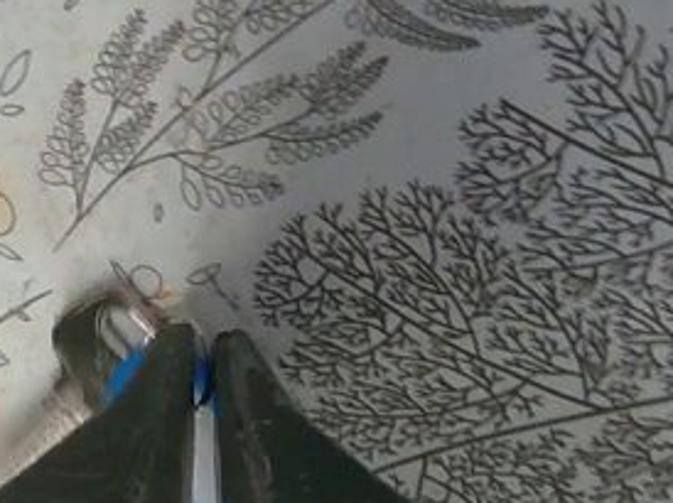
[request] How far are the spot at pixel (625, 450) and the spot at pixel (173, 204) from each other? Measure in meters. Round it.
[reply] 0.07 m
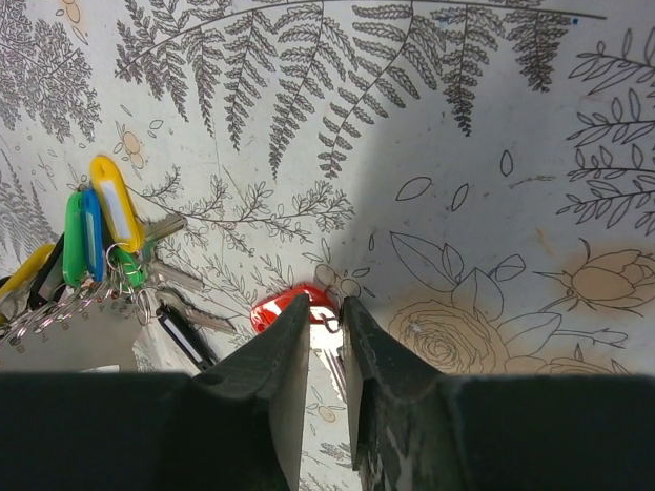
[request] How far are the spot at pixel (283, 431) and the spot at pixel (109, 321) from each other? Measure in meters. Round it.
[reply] 0.19 m
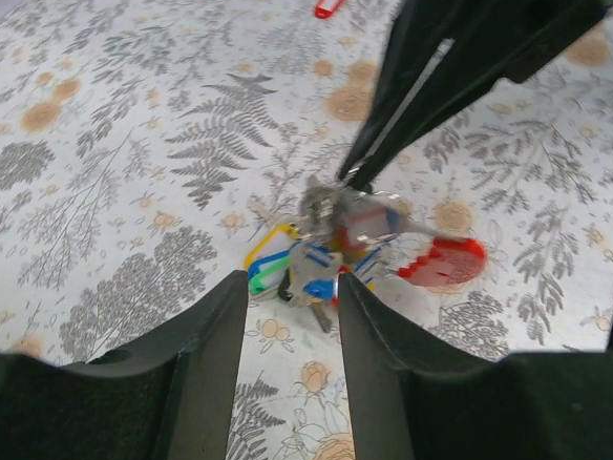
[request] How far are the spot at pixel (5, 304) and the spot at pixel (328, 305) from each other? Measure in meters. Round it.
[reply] 0.25 m
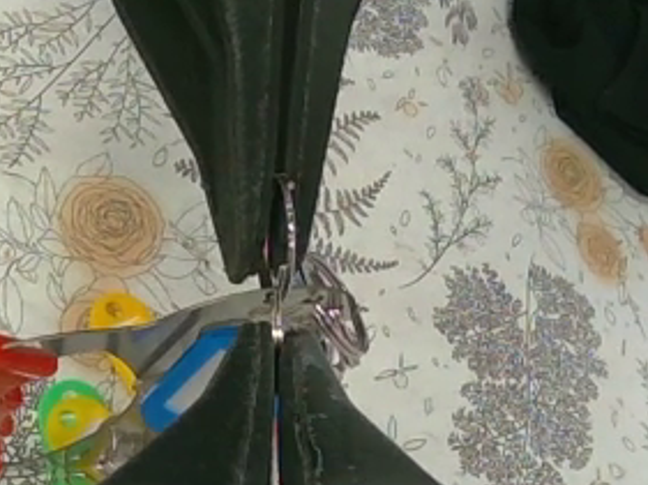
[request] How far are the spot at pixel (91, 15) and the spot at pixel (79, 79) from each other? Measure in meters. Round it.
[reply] 0.03 m
